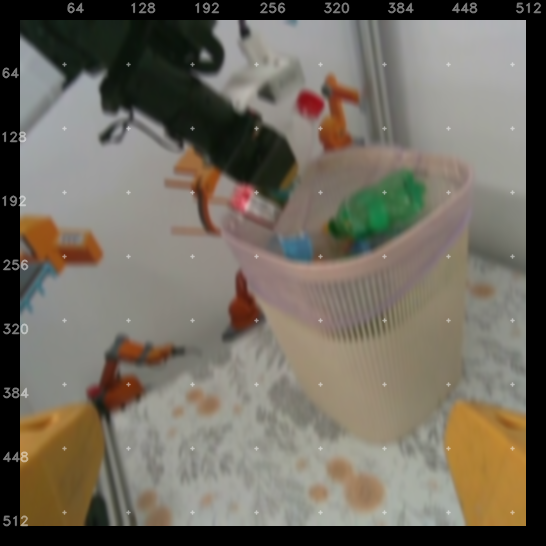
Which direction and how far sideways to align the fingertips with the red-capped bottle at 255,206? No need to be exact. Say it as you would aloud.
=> eighteen millimetres to the left
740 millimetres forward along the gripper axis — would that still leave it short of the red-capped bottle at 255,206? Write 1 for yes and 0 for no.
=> 0
